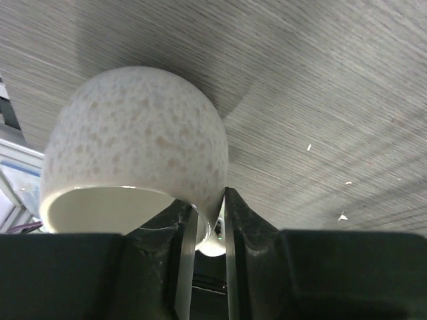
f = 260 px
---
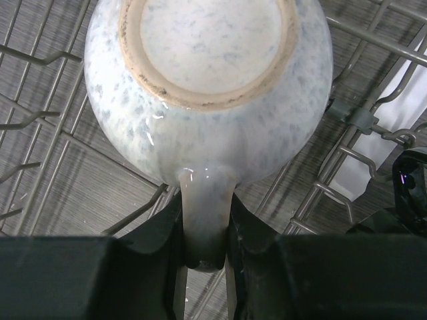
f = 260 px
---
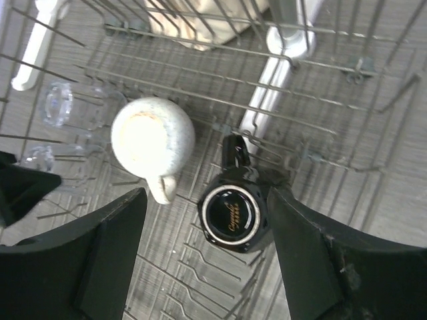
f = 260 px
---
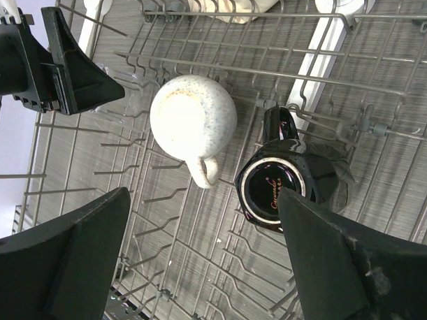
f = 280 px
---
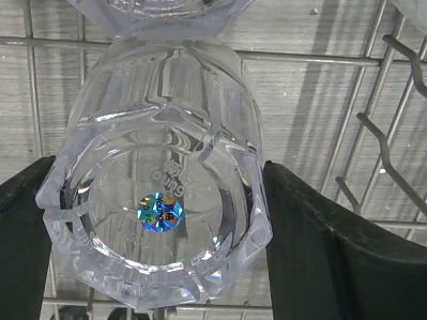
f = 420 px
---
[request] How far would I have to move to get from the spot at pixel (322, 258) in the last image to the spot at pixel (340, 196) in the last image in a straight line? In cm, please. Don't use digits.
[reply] twenty-three centimetres
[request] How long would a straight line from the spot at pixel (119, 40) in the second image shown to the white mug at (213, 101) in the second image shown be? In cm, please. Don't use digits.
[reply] three centimetres
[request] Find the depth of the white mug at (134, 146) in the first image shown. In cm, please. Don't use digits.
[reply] eleven centimetres
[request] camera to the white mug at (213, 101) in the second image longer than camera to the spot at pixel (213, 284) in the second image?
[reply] no
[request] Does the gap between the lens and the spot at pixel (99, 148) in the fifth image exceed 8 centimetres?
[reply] yes
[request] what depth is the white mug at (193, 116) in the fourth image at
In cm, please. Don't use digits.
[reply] twenty-seven centimetres
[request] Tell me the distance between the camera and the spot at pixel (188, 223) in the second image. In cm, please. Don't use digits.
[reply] nine centimetres
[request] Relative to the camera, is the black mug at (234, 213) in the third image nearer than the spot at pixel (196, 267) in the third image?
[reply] yes
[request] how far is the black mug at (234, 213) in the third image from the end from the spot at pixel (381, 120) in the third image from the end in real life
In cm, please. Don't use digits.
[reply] twenty-three centimetres
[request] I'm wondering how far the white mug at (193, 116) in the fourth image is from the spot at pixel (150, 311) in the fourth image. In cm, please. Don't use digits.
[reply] thirty-five centimetres
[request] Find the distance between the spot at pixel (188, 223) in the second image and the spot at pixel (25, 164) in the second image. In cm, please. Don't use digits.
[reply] twenty-two centimetres
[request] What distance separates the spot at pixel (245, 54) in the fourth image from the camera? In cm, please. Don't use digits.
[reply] thirty-eight centimetres
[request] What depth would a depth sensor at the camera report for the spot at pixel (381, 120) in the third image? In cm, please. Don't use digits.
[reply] thirty centimetres
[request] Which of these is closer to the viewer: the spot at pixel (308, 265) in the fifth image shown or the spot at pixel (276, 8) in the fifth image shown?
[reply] the spot at pixel (308, 265) in the fifth image shown
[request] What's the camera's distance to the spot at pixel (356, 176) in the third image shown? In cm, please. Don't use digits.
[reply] thirty-one centimetres
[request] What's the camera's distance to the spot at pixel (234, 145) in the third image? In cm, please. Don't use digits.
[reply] twenty-six centimetres
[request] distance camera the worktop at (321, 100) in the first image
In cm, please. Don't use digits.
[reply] fifteen centimetres
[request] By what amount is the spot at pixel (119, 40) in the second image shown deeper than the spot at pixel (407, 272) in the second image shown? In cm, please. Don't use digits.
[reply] four centimetres
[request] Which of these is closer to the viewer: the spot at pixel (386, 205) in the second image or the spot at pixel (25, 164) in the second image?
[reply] the spot at pixel (386, 205) in the second image
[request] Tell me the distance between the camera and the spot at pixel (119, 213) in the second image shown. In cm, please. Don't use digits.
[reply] twenty-four centimetres
